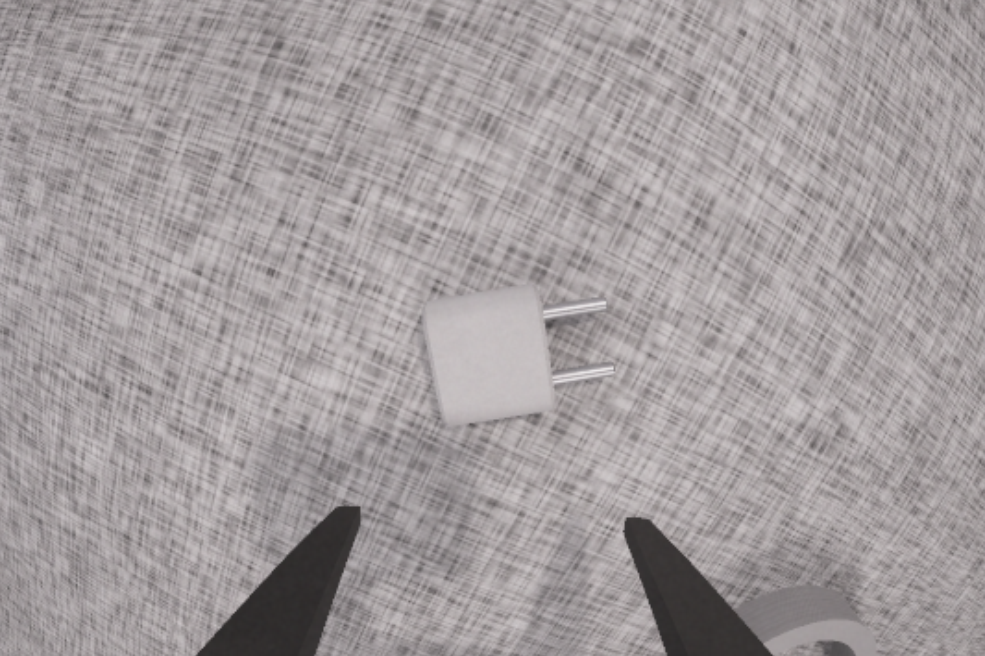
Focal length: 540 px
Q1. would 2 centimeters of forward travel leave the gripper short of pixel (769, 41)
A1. Yes

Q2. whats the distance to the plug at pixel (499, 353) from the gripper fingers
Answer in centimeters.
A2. The fingertips are 4.4 centimeters from the plug at pixel (499, 353).

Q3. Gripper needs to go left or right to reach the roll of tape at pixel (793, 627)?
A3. Right, that's it.

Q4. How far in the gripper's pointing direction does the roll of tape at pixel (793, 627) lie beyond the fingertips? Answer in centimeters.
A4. Roughly 2.0 centimeters.

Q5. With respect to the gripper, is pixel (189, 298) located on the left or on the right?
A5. Pixel (189, 298)? left.

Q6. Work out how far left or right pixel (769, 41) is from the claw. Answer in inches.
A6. It's 3.5 inches right.

